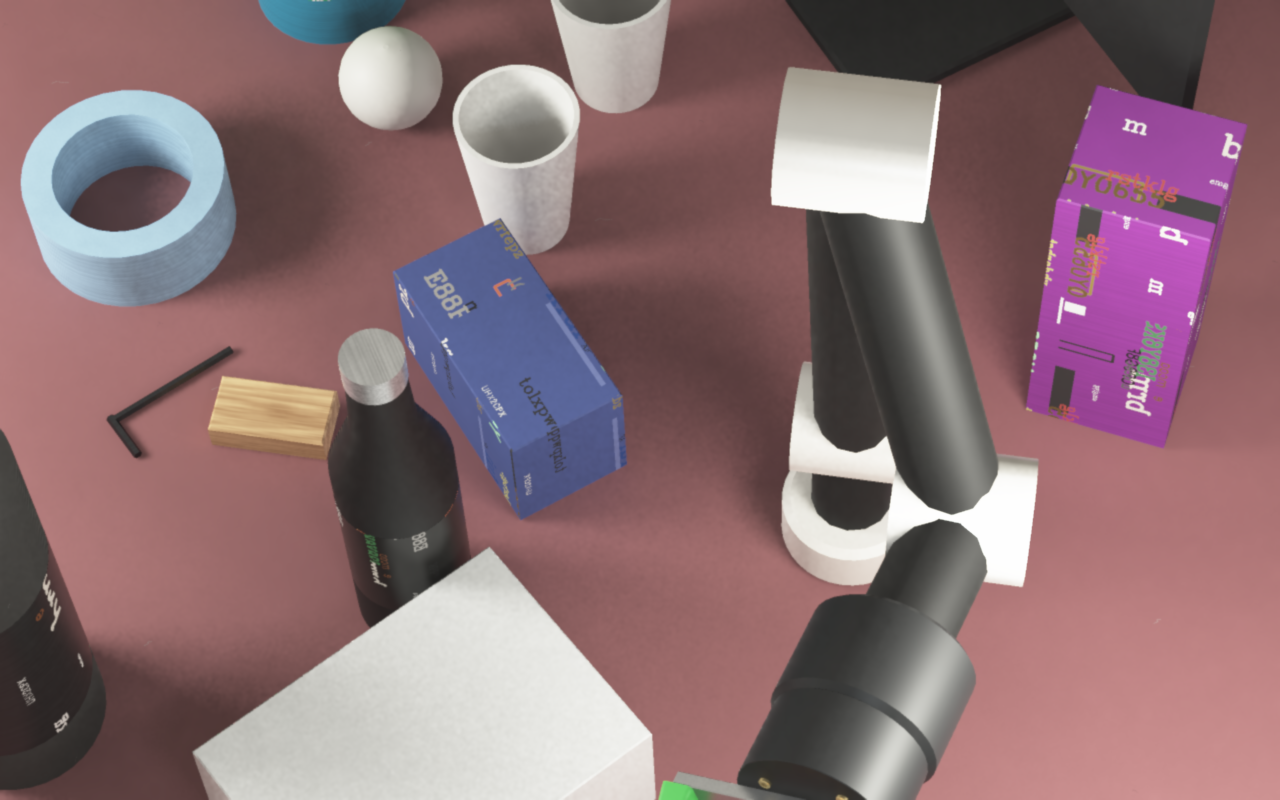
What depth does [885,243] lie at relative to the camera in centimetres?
122.2

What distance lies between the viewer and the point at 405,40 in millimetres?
1741

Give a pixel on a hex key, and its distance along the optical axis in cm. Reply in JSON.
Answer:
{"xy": [156, 395], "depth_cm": 168.9}

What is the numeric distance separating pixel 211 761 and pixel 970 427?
42.9cm

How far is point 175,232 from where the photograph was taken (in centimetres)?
168.9

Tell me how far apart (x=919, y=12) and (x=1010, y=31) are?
5.2 centimetres

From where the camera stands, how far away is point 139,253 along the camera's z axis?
1.68 meters

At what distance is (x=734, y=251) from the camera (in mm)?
1730

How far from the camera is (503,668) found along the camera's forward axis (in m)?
1.52

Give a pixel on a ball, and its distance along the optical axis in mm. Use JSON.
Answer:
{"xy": [390, 78], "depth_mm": 1732}

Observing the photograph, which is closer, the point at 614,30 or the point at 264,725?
the point at 264,725

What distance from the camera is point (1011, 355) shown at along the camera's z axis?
5.550 feet

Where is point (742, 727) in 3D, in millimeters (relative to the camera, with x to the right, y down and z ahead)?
(51, 162, 1586)

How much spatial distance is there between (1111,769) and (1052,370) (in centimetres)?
20.7

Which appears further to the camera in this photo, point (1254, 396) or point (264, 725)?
point (1254, 396)

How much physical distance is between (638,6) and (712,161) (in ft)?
0.31

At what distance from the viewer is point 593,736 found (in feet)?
4.93

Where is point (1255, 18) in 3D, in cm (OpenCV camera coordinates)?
(34.5, -21.4, 180.0)

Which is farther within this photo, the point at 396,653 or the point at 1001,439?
the point at 1001,439
